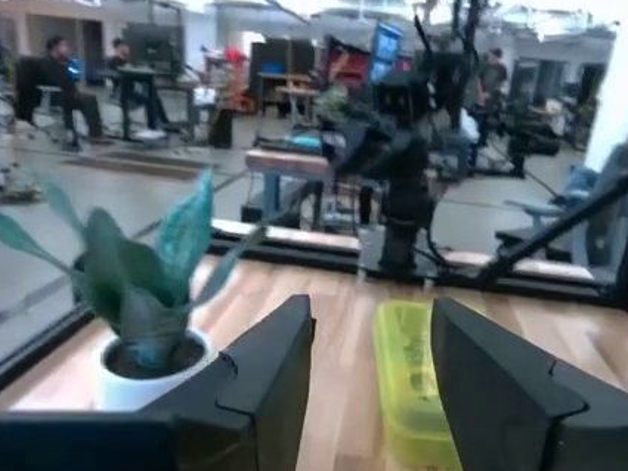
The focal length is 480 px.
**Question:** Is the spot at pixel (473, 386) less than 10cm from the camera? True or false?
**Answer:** True

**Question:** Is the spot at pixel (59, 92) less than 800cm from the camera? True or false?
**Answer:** True

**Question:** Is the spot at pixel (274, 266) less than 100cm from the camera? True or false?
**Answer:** True

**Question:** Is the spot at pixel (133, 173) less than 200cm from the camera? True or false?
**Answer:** False

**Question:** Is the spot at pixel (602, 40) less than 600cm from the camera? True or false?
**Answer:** True

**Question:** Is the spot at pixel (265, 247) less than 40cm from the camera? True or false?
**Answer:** False

